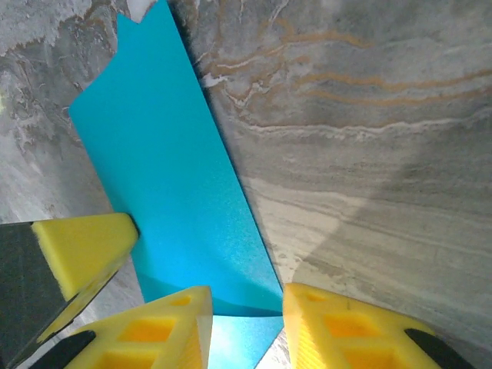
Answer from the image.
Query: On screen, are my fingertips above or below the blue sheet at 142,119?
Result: below
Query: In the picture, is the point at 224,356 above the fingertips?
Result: no
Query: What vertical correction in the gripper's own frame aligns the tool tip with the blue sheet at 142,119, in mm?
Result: up 47 millimeters
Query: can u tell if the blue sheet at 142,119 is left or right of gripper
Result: left
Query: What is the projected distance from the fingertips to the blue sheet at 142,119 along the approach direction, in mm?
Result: ~41 millimeters
